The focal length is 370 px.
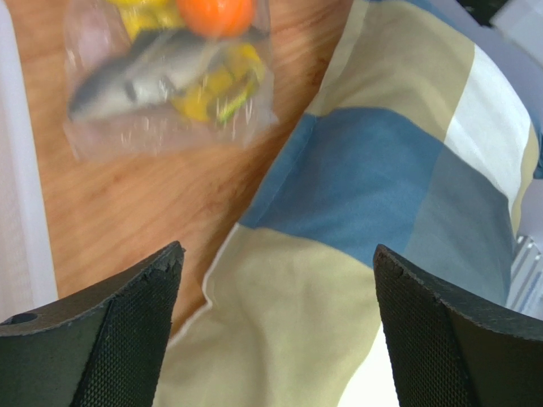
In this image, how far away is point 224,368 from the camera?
293 millimetres

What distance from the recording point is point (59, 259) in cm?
34.0

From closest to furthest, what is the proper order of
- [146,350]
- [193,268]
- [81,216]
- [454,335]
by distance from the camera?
[454,335] → [146,350] → [81,216] → [193,268]

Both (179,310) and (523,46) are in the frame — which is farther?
(179,310)

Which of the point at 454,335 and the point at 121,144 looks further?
the point at 121,144

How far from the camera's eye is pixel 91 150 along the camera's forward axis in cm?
37.0

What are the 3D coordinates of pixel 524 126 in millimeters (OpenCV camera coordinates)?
(334, -101, 474)

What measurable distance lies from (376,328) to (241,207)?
0.21 metres

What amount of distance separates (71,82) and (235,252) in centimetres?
24.0

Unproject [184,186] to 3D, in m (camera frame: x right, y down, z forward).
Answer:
(-0.096, -0.018, 0.407)

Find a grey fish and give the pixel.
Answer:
(135, 78)

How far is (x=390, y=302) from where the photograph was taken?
0.409 feet

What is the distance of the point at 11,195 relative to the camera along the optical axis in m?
0.26

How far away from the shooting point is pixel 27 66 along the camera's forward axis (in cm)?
36.0

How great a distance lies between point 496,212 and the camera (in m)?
0.38

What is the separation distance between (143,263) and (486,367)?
9.9cm

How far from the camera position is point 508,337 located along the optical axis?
6.2cm

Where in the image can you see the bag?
(167, 85)

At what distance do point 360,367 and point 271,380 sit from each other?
69 millimetres
